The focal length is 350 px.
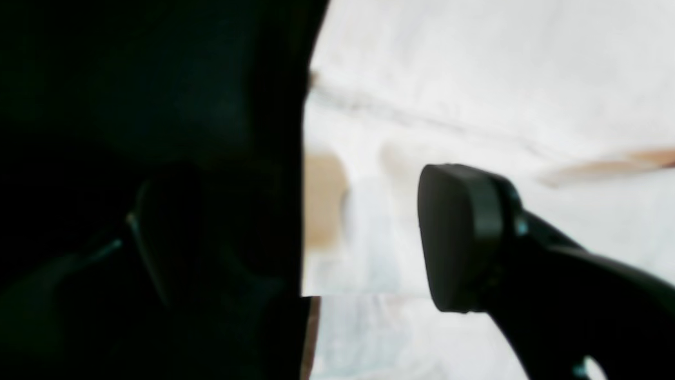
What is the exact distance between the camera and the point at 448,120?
0.485 feet

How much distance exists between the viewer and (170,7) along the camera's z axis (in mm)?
140

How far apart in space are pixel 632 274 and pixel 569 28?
0.430 ft

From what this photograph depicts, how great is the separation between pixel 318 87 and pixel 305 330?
11.7 centimetres

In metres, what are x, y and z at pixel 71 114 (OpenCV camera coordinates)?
(-0.116, -0.033, 0.147)

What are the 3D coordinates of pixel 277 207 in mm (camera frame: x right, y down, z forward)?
(-28, 8, 160)

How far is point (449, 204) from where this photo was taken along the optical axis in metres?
0.08

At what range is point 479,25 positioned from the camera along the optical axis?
0.14m

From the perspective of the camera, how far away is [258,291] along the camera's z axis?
16.9 centimetres

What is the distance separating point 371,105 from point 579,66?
8.6cm

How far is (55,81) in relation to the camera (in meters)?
0.14

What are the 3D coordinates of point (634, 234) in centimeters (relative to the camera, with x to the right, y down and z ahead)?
(13.5, 2.0, 16.5)

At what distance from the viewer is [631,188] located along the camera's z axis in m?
0.16

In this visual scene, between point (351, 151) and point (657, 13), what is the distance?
134mm

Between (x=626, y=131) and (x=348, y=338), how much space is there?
0.492 ft

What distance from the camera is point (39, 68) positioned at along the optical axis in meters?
0.14

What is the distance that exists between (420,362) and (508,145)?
0.351ft

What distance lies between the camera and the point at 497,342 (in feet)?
0.56
